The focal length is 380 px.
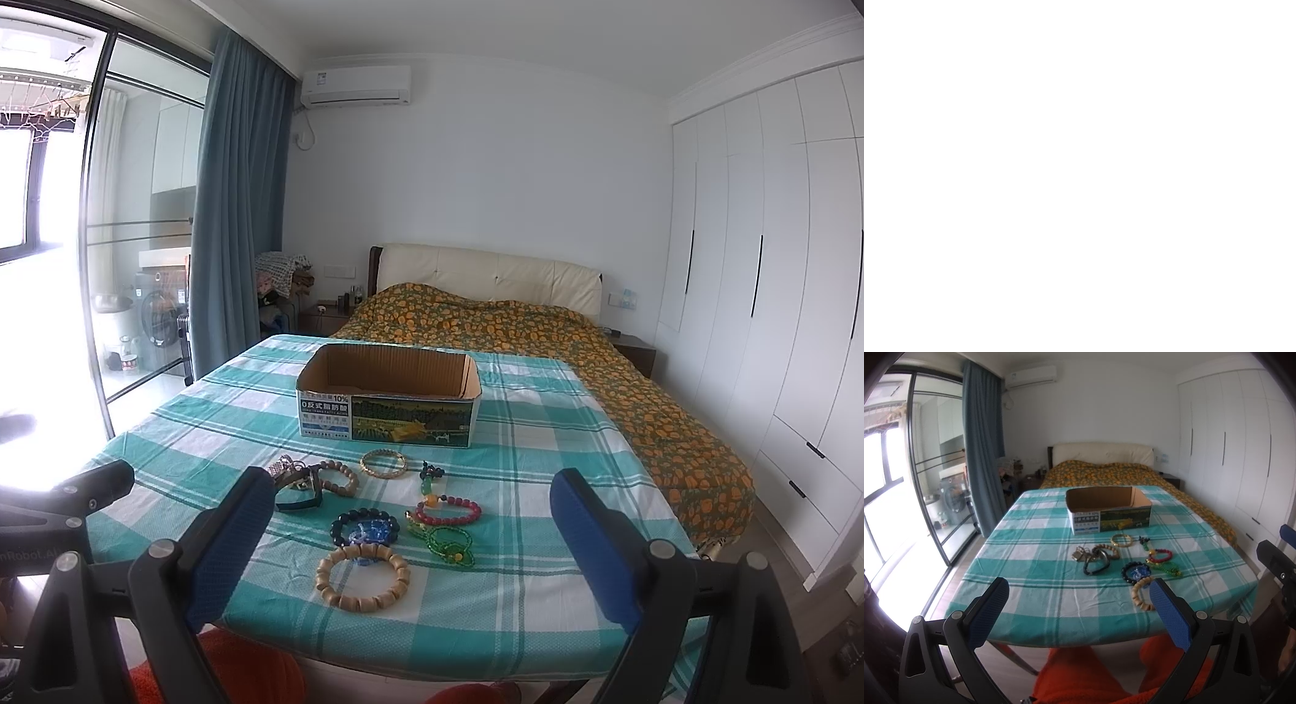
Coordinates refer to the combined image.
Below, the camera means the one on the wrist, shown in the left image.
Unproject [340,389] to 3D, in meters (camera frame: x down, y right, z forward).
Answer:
(0.077, -0.185, 0.745)

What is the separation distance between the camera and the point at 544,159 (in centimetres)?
255.2

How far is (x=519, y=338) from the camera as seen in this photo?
234.2 centimetres

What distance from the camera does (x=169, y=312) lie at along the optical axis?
215.2 centimetres

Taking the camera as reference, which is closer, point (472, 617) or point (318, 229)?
point (472, 617)

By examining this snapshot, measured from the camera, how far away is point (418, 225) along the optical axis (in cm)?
276.9

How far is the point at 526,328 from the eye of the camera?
2.419 metres

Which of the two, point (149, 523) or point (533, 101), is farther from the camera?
point (533, 101)

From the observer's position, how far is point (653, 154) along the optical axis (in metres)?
2.433

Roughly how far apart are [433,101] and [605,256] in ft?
5.990

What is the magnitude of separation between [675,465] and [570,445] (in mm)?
745

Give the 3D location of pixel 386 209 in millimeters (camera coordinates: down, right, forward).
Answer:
(-1092, -337, 2753)

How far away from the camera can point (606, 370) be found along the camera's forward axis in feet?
6.203

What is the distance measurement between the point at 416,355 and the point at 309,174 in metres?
2.625

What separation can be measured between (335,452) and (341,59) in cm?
321.0

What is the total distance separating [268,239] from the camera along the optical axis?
8.992 feet

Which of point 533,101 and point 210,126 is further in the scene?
point 533,101

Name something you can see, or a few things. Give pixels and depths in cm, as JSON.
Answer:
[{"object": "box", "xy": [386, 410], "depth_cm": 56.4}]
